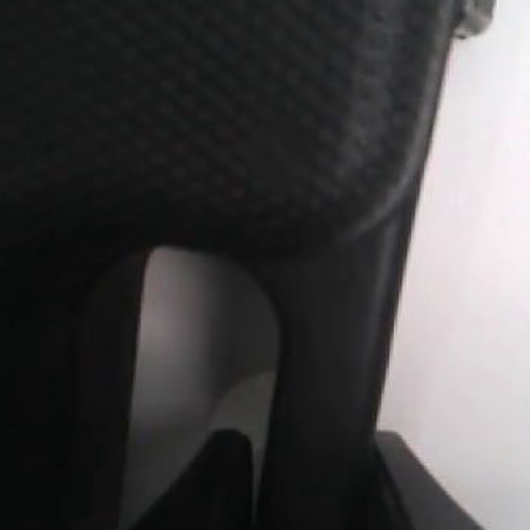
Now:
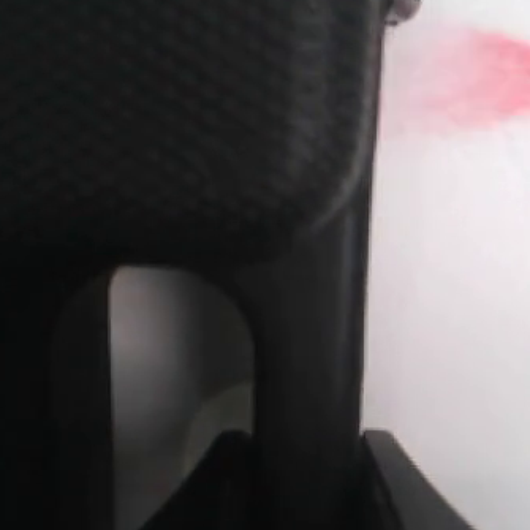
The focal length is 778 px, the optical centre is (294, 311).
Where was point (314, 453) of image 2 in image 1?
moved
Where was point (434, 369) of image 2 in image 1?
out of view
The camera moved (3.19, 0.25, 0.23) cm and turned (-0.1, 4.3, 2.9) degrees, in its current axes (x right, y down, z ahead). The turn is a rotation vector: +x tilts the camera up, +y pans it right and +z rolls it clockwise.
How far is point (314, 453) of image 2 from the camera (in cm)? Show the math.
Match in image 1: it moved, so can't triangulate
Estimated depth ≈ 9.4 cm
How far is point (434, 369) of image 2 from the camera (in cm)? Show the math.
Match in image 1: out of view, so can't triangulate
Estimated depth ≈ 13.6 cm
